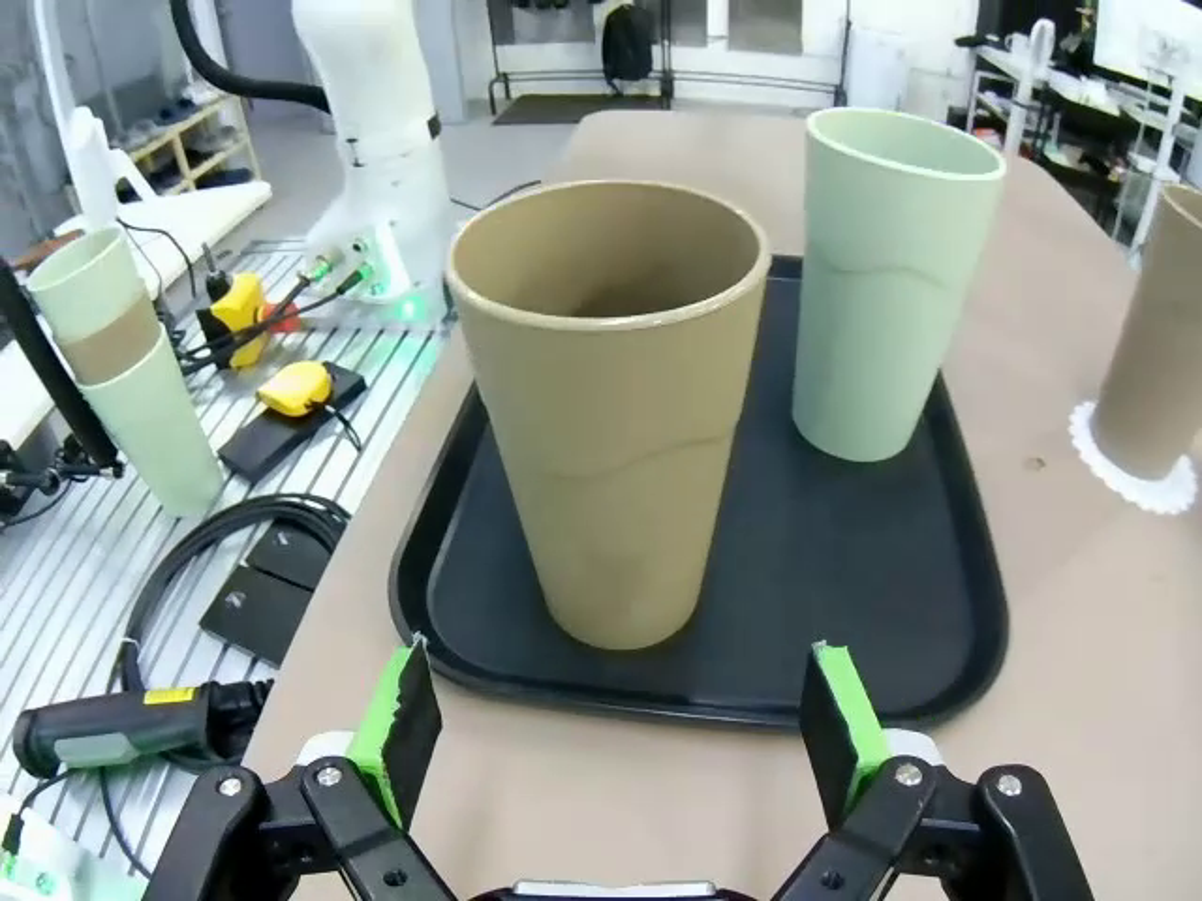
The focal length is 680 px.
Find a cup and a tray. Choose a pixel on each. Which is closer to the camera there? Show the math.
Cup: at (611, 295), depth ≈ 21.9 cm
Tray: at (866, 558), depth ≈ 28.3 cm
Compare the depths: 21.9 < 28.3
Closer: cup
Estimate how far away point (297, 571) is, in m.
0.46
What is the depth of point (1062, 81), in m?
1.94
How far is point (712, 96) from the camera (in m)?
3.57
